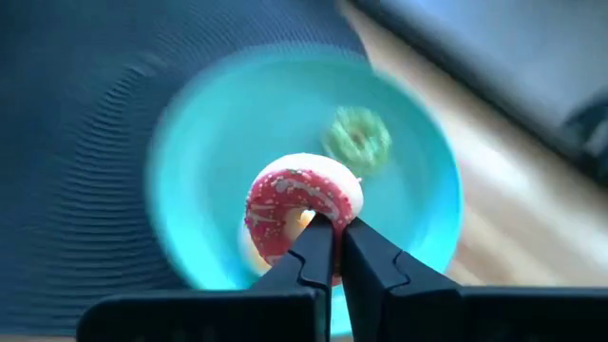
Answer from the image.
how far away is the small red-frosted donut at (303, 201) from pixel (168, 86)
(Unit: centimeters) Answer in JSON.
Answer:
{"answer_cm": 19.7}
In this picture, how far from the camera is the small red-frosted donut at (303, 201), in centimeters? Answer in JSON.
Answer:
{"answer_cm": 9.6}
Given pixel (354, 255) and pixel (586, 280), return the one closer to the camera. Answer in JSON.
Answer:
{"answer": "pixel (354, 255)"}
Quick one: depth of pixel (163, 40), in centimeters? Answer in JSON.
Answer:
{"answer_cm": 26.2}
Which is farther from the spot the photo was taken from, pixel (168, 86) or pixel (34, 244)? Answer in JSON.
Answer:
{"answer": "pixel (168, 86)"}
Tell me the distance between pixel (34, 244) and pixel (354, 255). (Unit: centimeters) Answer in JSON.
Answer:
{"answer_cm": 20.1}
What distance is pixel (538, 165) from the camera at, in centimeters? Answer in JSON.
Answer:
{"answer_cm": 26.4}
